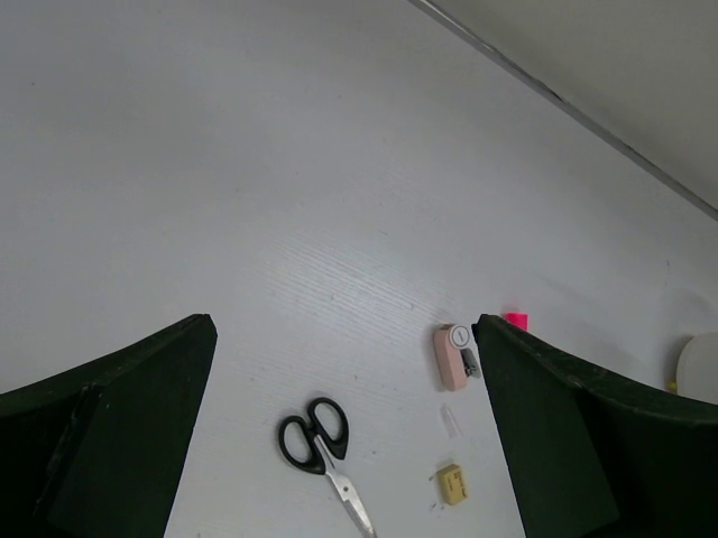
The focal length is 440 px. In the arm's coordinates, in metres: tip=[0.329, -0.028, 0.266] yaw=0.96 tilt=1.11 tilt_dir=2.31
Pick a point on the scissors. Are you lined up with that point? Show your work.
Scissors: at (320, 464)
Going straight down, the gripper lands at: (238, 341)
Gap right in the picture ≈ 0.076 m
Gap up in the picture ≈ -0.108 m
Picture right, in the arm's axes = (cos(yaw), sin(yaw)) = (cos(0.96), sin(0.96)) = (0.574, 0.819)
Picture up, in the arm's axes = (-sin(yaw), cos(yaw)) = (-0.819, 0.574)
Move = gap right × picture right + gap up × picture up = 0.076 × (0.574, 0.819) + (-0.108) × (-0.819, 0.574) = (0.132, 0.000) m
Target = tip + move = (0.329, -0.028) + (0.132, 0.000) = (0.461, -0.028) m
Distance to move = √(0.132² + 0.000²) = 0.132 m
Lined up (within 0.02 m)? 0.132 ≥ 0.02, so no
